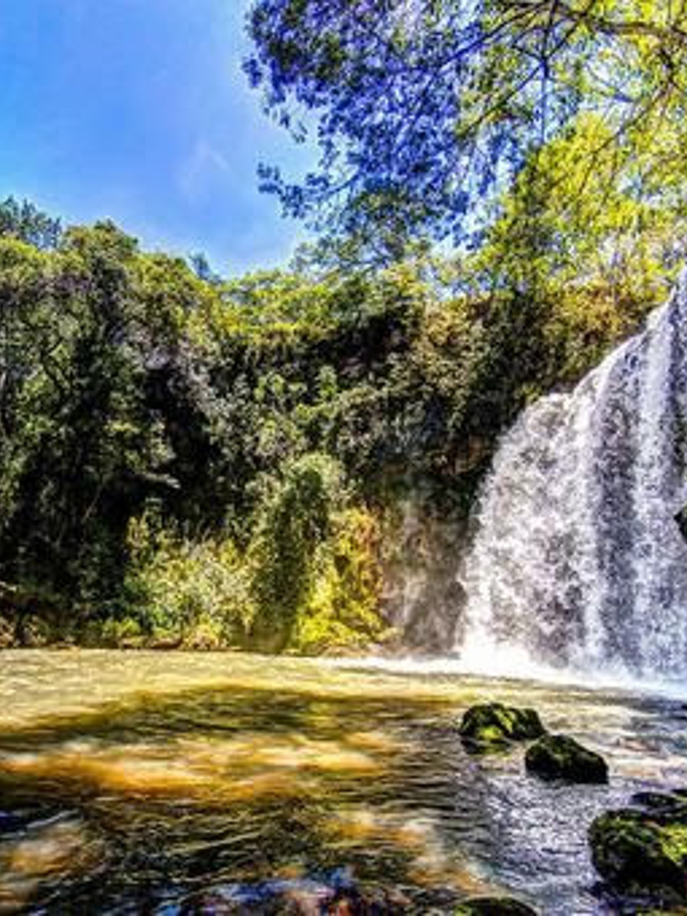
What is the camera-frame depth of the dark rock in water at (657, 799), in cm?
373.8
